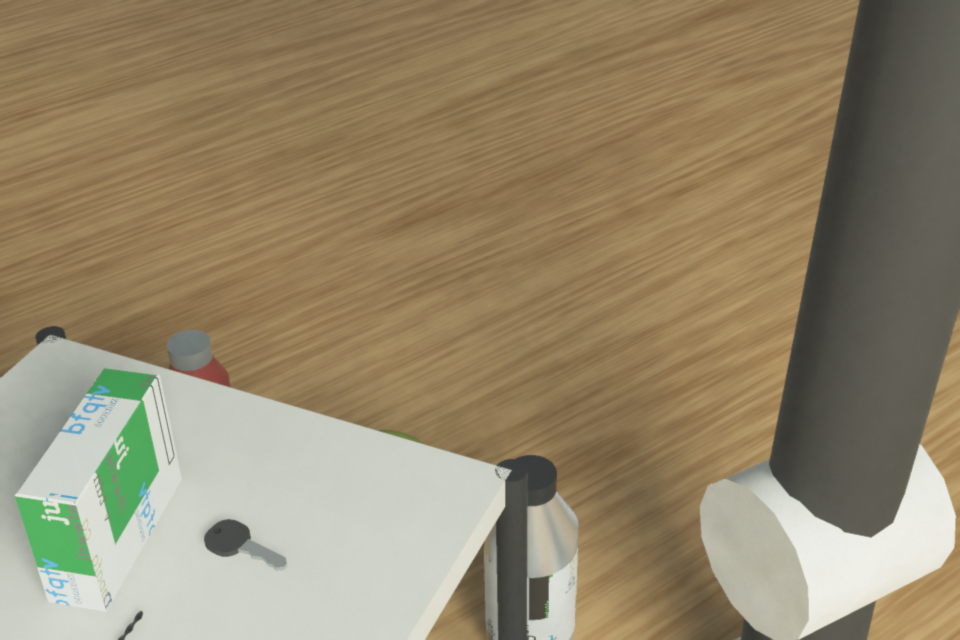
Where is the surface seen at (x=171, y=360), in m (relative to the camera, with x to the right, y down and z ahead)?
(-0.215, 0.028, 0.933)

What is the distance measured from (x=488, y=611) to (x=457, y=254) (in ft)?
1.483

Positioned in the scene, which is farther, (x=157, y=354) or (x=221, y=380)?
(x=157, y=354)

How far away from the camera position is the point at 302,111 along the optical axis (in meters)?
1.444

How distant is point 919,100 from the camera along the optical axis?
499 millimetres

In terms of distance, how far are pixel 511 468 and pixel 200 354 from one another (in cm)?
32.7

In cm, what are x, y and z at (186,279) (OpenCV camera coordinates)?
(-26.2, -3.6, 119.7)

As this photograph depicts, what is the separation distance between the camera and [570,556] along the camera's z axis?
0.800m

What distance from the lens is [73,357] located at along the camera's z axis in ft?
2.504

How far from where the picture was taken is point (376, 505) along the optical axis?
66.4 cm

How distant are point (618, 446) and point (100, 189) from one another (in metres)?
0.615

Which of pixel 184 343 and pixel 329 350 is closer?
pixel 184 343

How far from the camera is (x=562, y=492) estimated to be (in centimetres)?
97.2

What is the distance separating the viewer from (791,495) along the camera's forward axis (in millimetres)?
649

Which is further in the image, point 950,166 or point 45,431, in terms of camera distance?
point 45,431

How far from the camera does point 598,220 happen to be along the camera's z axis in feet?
4.136

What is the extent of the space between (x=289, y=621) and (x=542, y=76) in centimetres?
99.4
